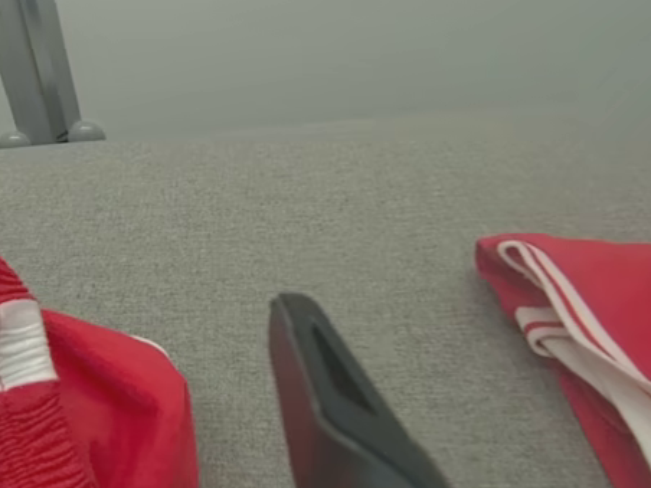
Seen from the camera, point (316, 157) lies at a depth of 40 centimetres.
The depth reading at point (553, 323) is 26 centimetres.
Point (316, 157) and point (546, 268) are 17 centimetres apart.
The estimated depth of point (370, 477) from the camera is 8 centimetres.
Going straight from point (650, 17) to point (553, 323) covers 53 centimetres.
